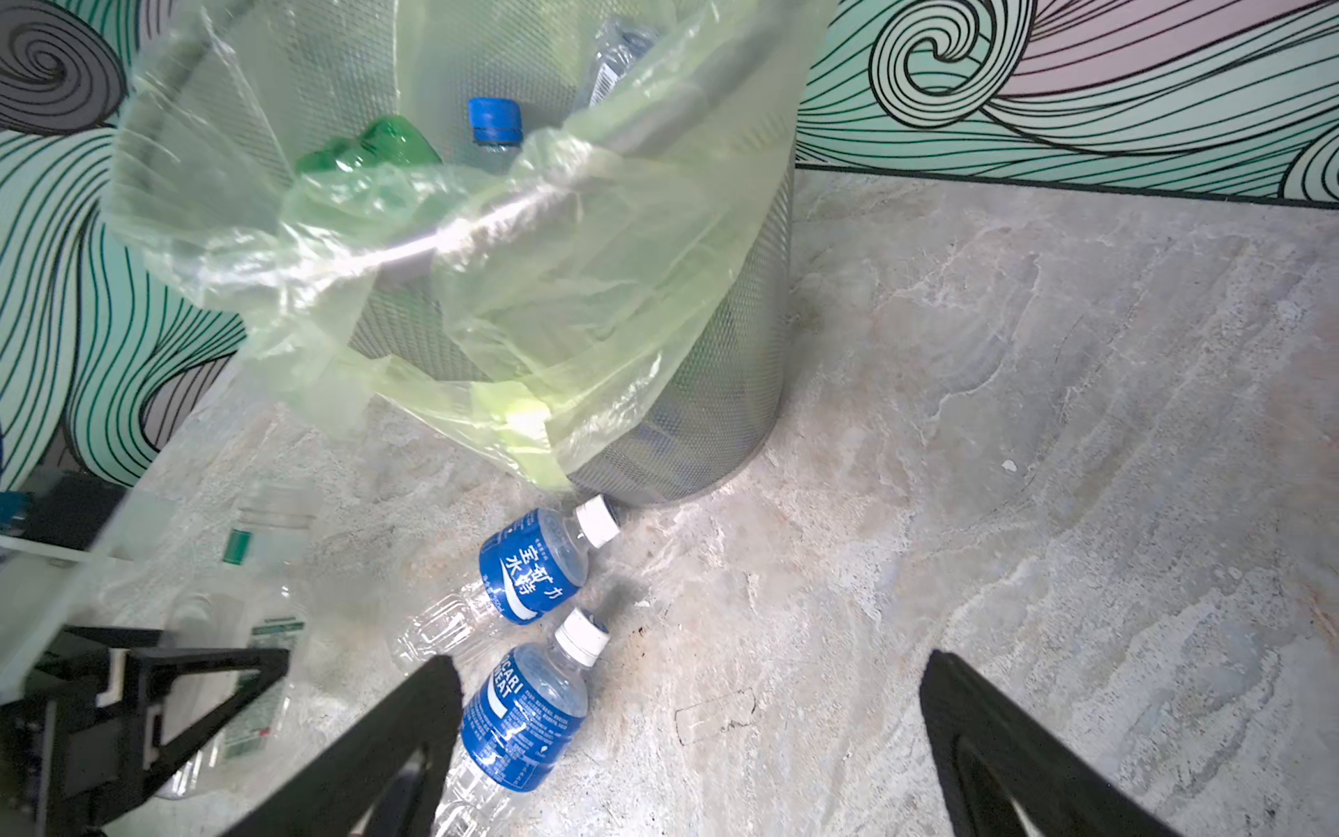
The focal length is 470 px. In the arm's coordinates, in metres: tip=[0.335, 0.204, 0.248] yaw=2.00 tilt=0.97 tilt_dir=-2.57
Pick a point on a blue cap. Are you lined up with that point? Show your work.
Blue cap: pixel (495, 114)
Spot straight below the gripper: (758, 677)
Error right in the image: about -0.125 m
Error up in the image: about 0.284 m
Image right, in the arm's axes = (cos(yaw), sin(yaw)) = (cos(2.00), sin(2.00)) = (-0.416, 0.909)
Image up, in the arm's axes = (-sin(yaw), cos(yaw)) = (-0.909, -0.416)
Move = error right * image right + error up * image up = -0.125 * (-0.416, 0.909) + 0.284 * (-0.909, -0.416) = (-0.206, -0.232) m
Target = tip + move = (0.335, 0.204) + (-0.206, -0.232) = (0.129, -0.028) m
Distance to move = sqrt((-0.206)^2 + (-0.232)^2) = 0.310 m
Lined up (within 0.02 m)? 0.310 >= 0.02, so no
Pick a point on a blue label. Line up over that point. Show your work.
Blue label: pixel (518, 734)
Spot straight below the gripper: (758, 677)
Error right in the image: about -0.134 m
Error up in the image: about -0.027 m
Image right, in the arm's axes = (cos(yaw), sin(yaw)) = (cos(2.00), sin(2.00)) = (-0.416, 0.909)
Image up, in the arm's axes = (-sin(yaw), cos(yaw)) = (-0.909, -0.416)
Move = error right * image right + error up * image up = -0.134 * (-0.416, 0.909) + (-0.027) * (-0.909, -0.416) = (0.080, -0.111) m
Target = tip + move = (0.335, 0.204) + (0.080, -0.111) = (0.415, 0.093) m
Distance to move = sqrt(0.080^2 + (-0.111)^2) = 0.137 m
Lined up before the move (within 0.02 m)? 0.137 >= 0.02, so no
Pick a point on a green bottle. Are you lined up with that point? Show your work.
Green bottle: pixel (392, 141)
Spot straight below the gripper: (758, 677)
Error right in the image: about -0.145 m
Error up in the image: about 0.215 m
Image right, in the arm's axes = (cos(yaw), sin(yaw)) = (cos(2.00), sin(2.00)) = (-0.416, 0.909)
Image up, in the arm's axes = (-sin(yaw), cos(yaw)) = (-0.909, -0.416)
Move = error right * image right + error up * image up = -0.145 * (-0.416, 0.909) + 0.215 * (-0.909, -0.416) = (-0.135, -0.221) m
Target = tip + move = (0.335, 0.204) + (-0.135, -0.221) = (0.200, -0.017) m
Distance to move = sqrt((-0.135)^2 + (-0.221)^2) = 0.259 m
Lined up (within 0.02 m)? 0.259 >= 0.02, so no
